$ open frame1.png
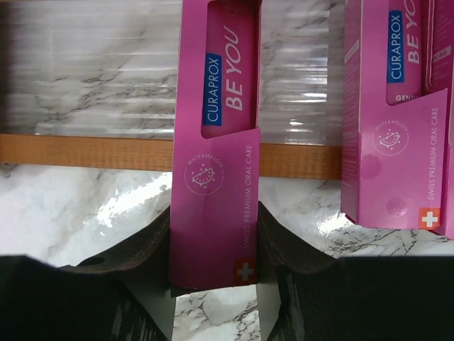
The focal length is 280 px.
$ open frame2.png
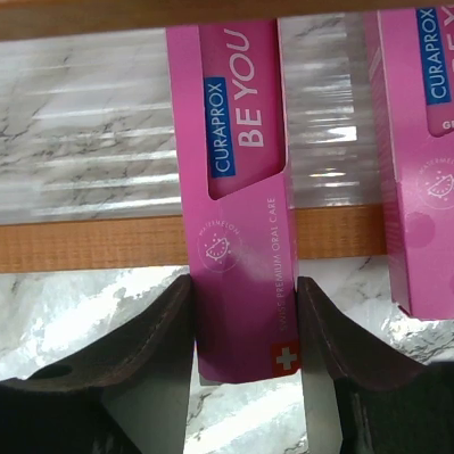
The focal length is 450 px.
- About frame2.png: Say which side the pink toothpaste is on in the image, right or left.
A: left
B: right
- B
